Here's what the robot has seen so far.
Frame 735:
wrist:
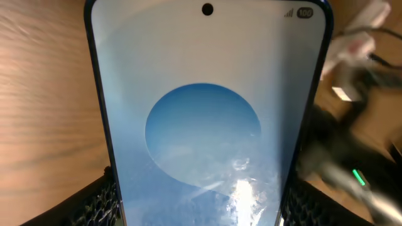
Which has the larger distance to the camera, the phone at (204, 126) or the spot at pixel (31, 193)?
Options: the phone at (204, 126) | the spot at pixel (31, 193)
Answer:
the spot at pixel (31, 193)
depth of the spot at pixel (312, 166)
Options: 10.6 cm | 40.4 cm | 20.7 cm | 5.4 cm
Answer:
20.7 cm
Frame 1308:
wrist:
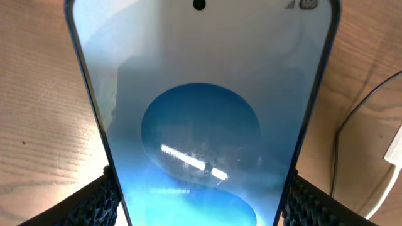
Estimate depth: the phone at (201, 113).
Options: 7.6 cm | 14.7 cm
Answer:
7.6 cm
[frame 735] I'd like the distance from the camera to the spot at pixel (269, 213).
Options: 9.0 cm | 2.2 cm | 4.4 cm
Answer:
9.0 cm
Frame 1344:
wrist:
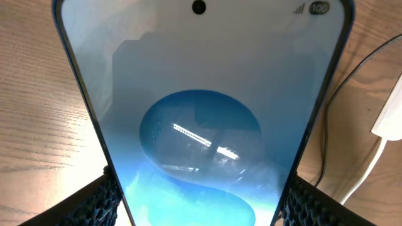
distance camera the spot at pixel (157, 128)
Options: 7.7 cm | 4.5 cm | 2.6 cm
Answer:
7.7 cm
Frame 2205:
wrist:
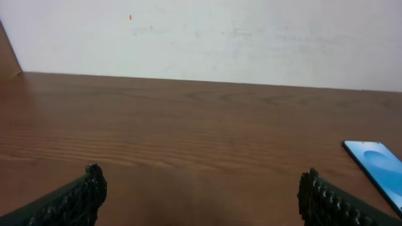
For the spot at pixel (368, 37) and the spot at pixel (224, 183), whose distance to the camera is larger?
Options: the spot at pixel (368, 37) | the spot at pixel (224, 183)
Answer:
the spot at pixel (368, 37)
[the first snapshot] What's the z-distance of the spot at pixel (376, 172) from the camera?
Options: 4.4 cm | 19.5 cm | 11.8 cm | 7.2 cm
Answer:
19.5 cm
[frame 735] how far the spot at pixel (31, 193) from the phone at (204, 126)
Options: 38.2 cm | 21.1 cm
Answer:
21.1 cm
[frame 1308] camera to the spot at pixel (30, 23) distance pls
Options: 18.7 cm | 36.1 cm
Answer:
18.7 cm
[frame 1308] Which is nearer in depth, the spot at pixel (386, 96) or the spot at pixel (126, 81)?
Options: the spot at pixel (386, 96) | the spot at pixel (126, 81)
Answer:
the spot at pixel (126, 81)
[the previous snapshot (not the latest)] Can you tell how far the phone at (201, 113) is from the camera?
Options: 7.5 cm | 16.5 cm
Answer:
7.5 cm
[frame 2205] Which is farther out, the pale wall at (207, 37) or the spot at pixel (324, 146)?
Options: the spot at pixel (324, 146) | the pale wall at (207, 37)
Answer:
the pale wall at (207, 37)
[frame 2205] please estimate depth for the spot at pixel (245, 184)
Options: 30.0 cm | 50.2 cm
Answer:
30.0 cm
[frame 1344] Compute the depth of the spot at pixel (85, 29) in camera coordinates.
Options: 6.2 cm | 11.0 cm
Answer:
6.2 cm
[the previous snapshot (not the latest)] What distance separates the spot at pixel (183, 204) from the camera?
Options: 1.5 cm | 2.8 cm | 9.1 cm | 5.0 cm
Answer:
9.1 cm
